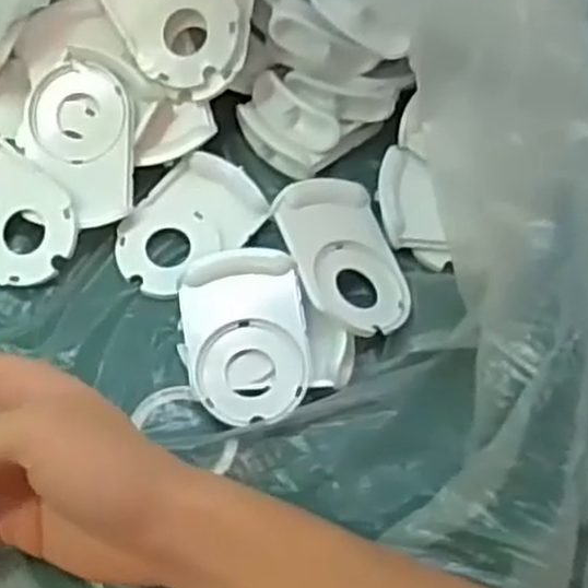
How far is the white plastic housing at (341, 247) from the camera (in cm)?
41.2
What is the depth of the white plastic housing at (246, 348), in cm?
39.8
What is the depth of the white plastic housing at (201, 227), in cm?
43.1
